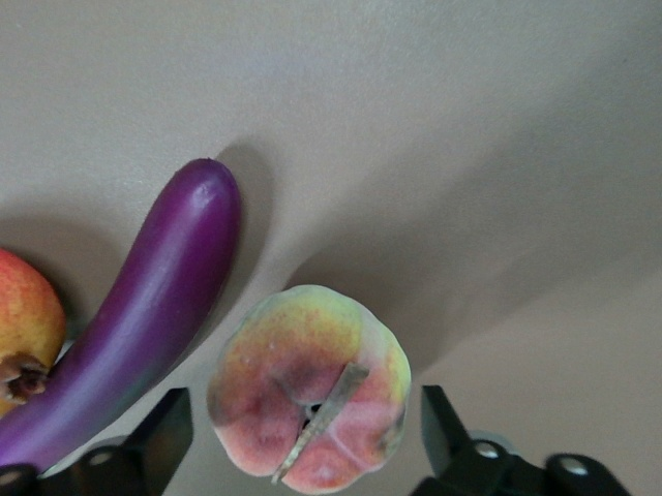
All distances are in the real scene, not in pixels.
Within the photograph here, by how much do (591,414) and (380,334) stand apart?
0.456 ft

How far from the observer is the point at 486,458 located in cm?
10.1

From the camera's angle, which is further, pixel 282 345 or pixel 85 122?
pixel 85 122

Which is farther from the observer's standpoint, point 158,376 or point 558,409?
point 558,409

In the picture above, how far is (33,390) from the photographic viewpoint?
0.15 metres

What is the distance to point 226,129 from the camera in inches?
6.62

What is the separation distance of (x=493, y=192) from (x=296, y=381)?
0.11 meters

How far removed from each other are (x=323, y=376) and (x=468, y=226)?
0.306 feet

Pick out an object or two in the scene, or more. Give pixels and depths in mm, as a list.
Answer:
- peach [310, 399]: 129 mm

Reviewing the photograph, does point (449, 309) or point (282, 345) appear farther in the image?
point (449, 309)

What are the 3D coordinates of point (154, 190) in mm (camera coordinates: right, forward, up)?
(-79, 177, 26)

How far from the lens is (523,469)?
10.3 cm

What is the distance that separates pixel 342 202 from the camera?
0.17 meters

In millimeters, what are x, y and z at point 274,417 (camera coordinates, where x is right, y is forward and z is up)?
(-19, 129, -55)

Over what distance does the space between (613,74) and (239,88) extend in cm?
14.9

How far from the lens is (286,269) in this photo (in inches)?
7.29

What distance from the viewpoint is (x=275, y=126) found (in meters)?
0.17

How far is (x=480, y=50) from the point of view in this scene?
156 mm
